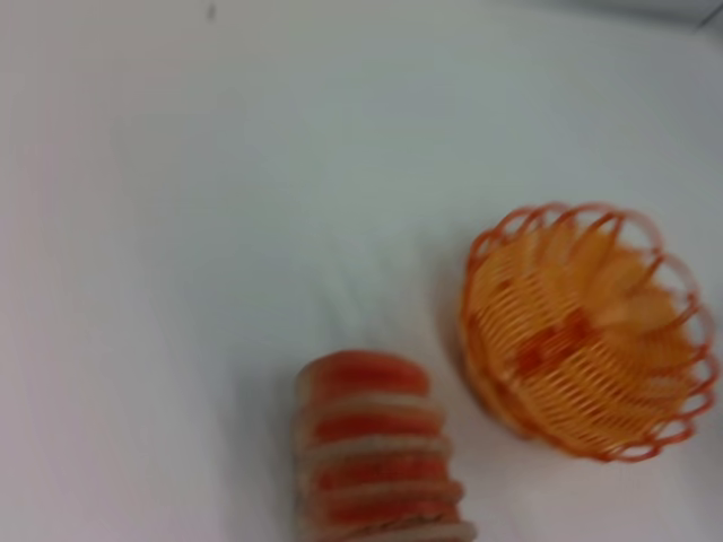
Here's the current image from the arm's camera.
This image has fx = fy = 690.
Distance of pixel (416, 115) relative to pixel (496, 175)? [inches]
2.5 in
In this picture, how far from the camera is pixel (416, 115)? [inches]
16.6 in
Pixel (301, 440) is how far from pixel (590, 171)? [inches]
13.5 in
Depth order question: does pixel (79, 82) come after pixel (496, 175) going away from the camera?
no
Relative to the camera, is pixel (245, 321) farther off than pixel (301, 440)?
yes
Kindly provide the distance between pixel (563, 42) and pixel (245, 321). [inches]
17.1 in
